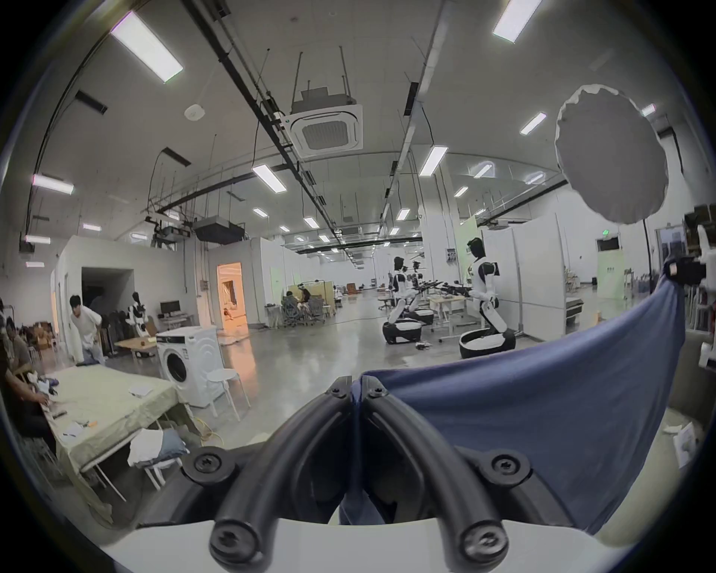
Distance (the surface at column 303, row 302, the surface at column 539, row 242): 650cm.
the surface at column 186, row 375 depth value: 166cm.
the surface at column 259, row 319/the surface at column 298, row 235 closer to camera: The surface at column 259, row 319.
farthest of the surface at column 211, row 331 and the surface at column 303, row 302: The surface at column 303, row 302.
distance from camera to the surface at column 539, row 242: 222cm.
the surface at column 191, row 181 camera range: 477cm.
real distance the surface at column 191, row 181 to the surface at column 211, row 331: 584cm.
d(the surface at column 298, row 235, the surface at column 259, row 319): 382cm.
